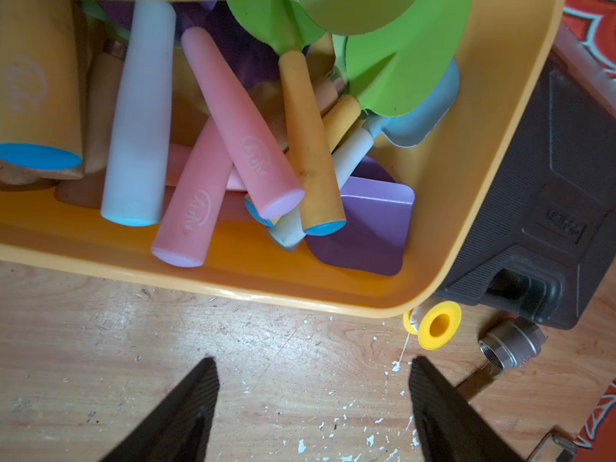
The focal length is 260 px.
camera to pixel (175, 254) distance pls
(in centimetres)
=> It's 12.7 centimetres away.
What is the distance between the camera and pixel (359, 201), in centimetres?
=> Roughly 21.1 centimetres.
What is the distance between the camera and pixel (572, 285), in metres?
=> Its depth is about 0.257 metres.
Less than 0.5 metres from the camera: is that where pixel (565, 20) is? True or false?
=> True.
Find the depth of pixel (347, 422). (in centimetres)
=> About 31.9 centimetres from the camera.
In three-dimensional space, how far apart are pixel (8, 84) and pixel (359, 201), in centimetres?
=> The distance is about 19.2 centimetres.
